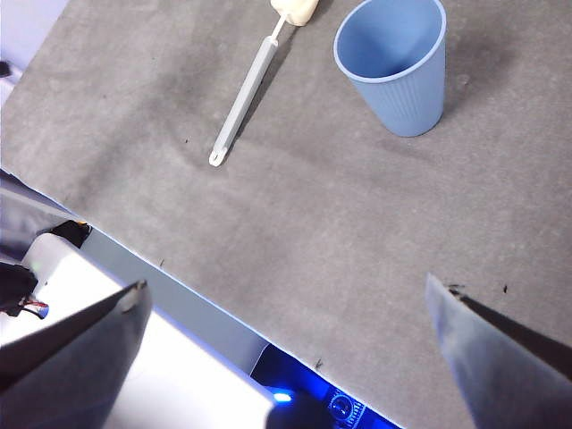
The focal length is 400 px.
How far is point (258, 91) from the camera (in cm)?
48.8
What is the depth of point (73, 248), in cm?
53.9
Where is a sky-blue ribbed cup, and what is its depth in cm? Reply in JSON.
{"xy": [390, 40], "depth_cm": 35.2}
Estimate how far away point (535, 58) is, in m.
0.356
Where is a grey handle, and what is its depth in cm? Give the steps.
Pixel: (269, 46)
Opposite edges: (212, 165), (273, 38)
Apparent span = sqrt((273 - 212)^2 + (165 - 38)^2) = 141 px
Physical span: about 16.8 cm
Distance from the camera = focal length * physical span / apparent span = 400 * 16.8 / 141 = 47.7 cm
